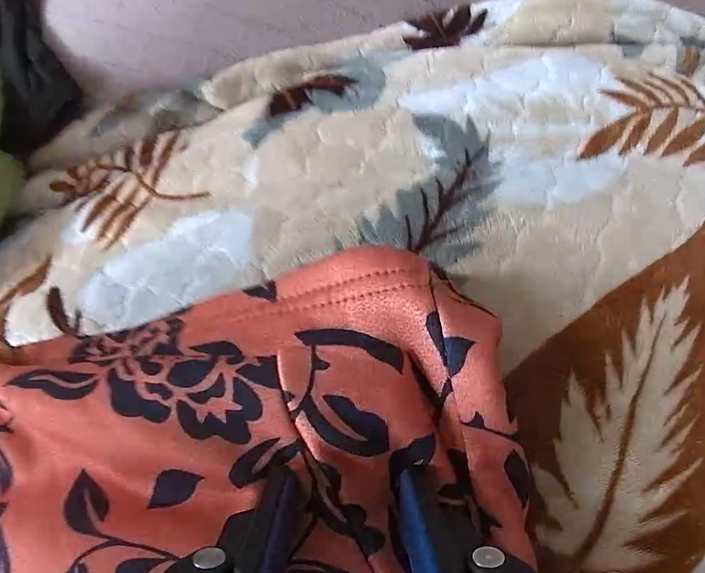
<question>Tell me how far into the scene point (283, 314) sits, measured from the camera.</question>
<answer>13 cm</answer>
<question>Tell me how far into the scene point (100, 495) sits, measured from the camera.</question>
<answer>10 cm</answer>
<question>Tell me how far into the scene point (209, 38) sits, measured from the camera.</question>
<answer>25 cm</answer>
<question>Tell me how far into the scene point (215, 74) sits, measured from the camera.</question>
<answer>27 cm</answer>
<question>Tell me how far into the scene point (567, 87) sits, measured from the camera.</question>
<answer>20 cm</answer>
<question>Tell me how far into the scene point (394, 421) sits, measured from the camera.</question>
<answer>10 cm</answer>
